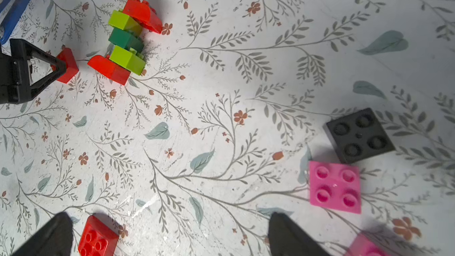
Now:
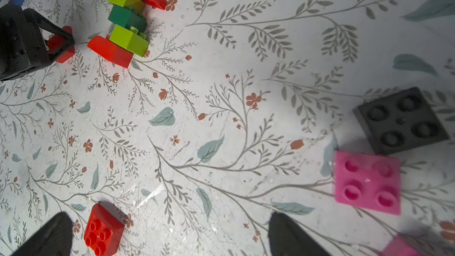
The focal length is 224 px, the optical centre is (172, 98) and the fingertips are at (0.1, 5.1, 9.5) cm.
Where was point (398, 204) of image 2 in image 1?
[359, 204]
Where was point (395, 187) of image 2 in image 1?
[356, 190]
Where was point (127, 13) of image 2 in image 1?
[127, 36]
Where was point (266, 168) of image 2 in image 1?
[251, 177]
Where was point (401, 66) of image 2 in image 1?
[358, 90]
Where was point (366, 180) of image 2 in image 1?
[333, 185]
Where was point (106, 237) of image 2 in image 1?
[101, 247]
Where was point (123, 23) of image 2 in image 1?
[123, 44]
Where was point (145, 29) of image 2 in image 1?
[142, 50]
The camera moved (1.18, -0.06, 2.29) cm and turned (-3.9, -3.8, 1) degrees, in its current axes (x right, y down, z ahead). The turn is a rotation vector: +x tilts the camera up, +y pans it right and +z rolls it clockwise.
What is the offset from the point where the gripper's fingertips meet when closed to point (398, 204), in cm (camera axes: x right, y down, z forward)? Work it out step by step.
Same point in image 1: (359, 204)
Lens distortion: small
With the camera's turn undone = (359, 204) rotated by (3.9, 3.8, -1) degrees = (381, 188)
Parallax in x = 381 − 398 = -17 px
Pixels from centre = 381 − 172 = 209 px
Depth = (focal length × move right − pixels from centre × move ahead) / parallax = (224 × 1.18 − 209 × 2.29) / (-17) = (264.32 − 478.61) / (-17) = -214.29 / (-17) = 12.6 cm
Right of the camera ≈ 12.8 cm
Down from the camera ≈ 5.6 cm
From the fingertips = (right, down, depth) − fingertips = (12.8, 5.6, 12.6) − (0.1, 5.1, 9.5) = (12.7, 0.5, 3.1) cm
Between the fingers? no
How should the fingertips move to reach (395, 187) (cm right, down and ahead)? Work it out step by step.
Same point in image 1: (356, 190)
Lens distortion: small
With the camera's turn undone = (356, 190) rotated by (3.9, 3.8, -1) degrees = (379, 174)
Parallax in x = 379 − 395 = -16 px
Pixels from centre = 379 − 172 = 207 px
Depth = (focal length × move right − pixels from centre × move ahead) / parallax = (224 × 1.18 − 207 × 2.29) / (-16) = (264.32 − 474.03) / (-16) = -209.71 / (-16) = 13.1 cm
Right of the camera ≈ 13.1 cm
Down from the camera ≈ 4.9 cm
From the fingertips = (right, down, depth) − fingertips = (13.1, 4.9, 13.1) − (0.1, 5.1, 9.5) = (13.0, -0.2, 3.6) cm
Between the fingers? no
